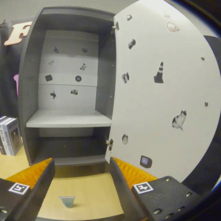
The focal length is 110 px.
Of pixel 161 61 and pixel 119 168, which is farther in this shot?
pixel 161 61

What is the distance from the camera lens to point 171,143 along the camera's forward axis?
8.58 inches

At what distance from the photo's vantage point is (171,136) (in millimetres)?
219

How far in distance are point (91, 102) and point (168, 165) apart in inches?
23.02

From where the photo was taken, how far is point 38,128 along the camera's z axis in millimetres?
539

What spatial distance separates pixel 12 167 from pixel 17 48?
3.139ft

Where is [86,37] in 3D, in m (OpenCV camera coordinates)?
(-0.121, -0.551, 0.590)

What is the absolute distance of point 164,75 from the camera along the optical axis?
0.766 feet

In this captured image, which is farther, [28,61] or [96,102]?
[96,102]

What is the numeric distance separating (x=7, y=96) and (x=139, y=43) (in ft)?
2.907

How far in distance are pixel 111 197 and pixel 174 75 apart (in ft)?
1.716

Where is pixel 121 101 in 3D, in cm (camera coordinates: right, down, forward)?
(4.0, -3.8, 39.9)

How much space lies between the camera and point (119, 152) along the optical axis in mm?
396

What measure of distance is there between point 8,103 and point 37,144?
0.473 metres

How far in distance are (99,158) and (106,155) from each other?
0.108 ft

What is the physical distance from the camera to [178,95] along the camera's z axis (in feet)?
0.674

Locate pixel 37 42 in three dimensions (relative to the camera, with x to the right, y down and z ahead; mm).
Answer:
(-305, -377, 356)

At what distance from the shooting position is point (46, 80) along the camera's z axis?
0.540 meters

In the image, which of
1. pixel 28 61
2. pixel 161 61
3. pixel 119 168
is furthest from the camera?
pixel 28 61

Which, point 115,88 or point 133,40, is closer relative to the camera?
point 133,40

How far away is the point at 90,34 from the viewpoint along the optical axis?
0.598 metres

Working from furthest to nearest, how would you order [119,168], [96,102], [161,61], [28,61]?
[96,102] → [28,61] → [161,61] → [119,168]

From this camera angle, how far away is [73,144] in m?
0.548
